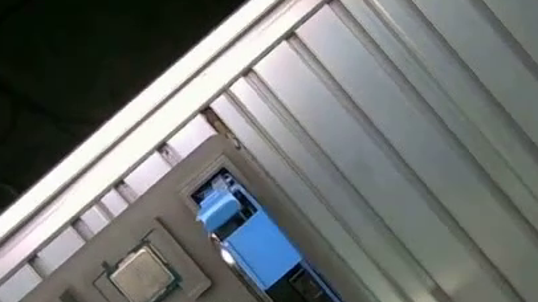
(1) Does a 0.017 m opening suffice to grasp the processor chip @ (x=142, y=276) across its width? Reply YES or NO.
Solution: NO.
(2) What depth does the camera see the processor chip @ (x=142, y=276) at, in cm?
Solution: 35 cm.
